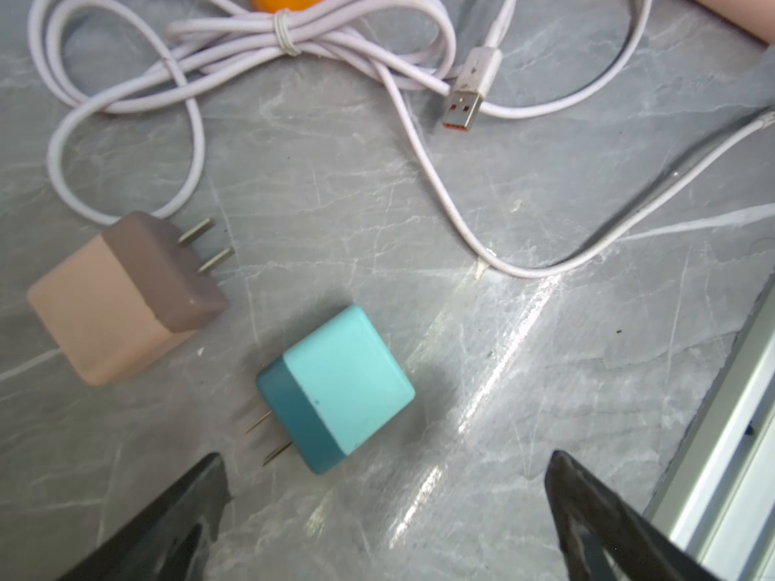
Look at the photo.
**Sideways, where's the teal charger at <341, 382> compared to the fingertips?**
Left by 1.7 cm

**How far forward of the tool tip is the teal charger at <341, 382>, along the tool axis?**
2.7 cm

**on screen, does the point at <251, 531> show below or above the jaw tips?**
Below

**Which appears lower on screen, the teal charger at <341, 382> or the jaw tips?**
The jaw tips

